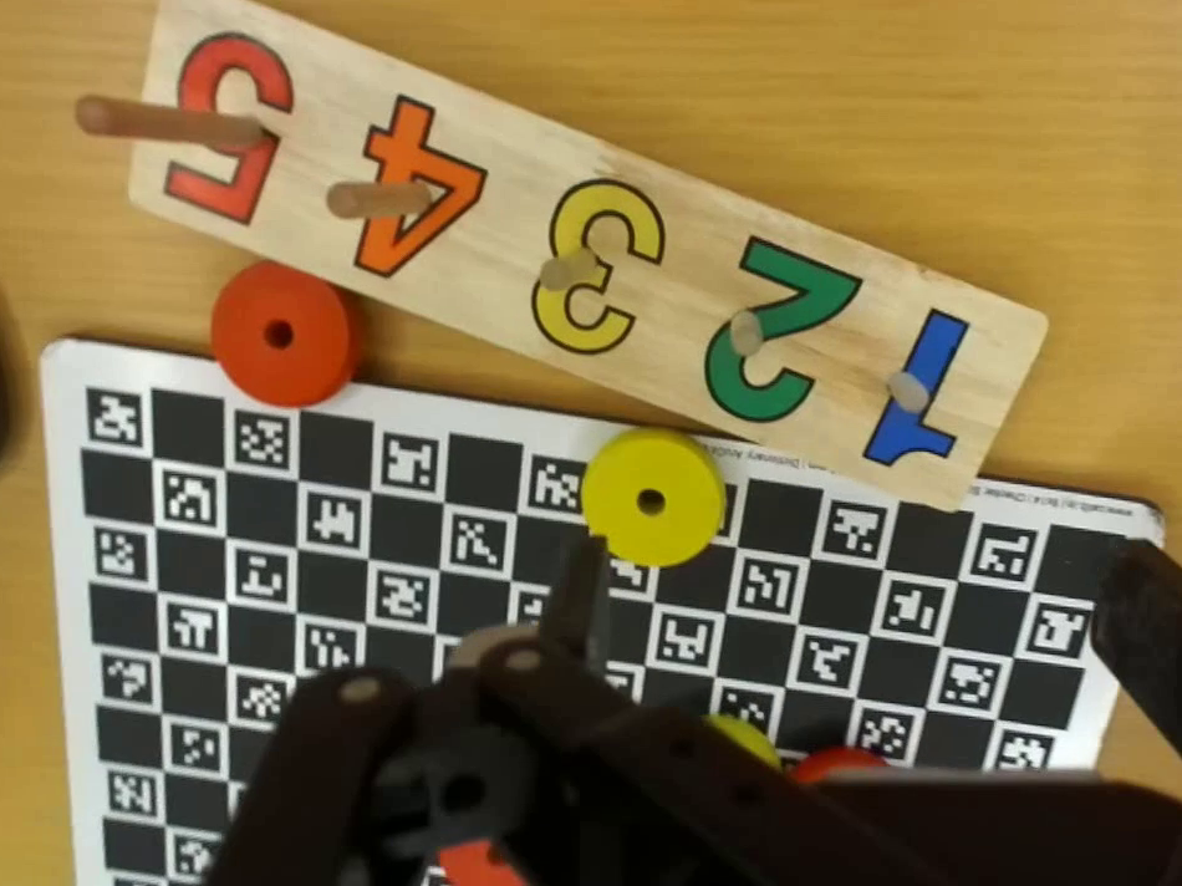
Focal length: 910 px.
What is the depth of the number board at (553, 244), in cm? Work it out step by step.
Physical span ≈ 21.3 cm
Endpoints: (146, 85), (1002, 420)
Span in pixels = √((1002 − 146)² + (420 − 85)²) = 919 px
Distance from the camera = focal length × physical span / span in pixels = 910 × 21.3 / 919 = 21.1 cm
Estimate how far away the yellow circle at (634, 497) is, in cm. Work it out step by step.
Physical span ≈ 3.6 cm
Endpoints: (581, 497), (724, 497)
Span in pixels = 724 − 581 = 143 px
Distance from the camera = focal length × physical span / span in pixels = 910 × 3.6 / 143 = 22.9 cm
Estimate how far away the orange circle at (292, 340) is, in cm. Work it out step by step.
Physical span ≈ 3.7 cm
Endpoints: (213, 311), (356, 364)
Span in pixels = √((356 − 213)² + (364 − 311)²) = 153 px
Distance from the camera = focal length × physical span / span in pixels = 910 × 3.7 / 153 = 22.0 cm
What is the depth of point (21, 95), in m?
0.22
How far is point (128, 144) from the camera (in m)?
0.23
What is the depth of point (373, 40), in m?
0.21
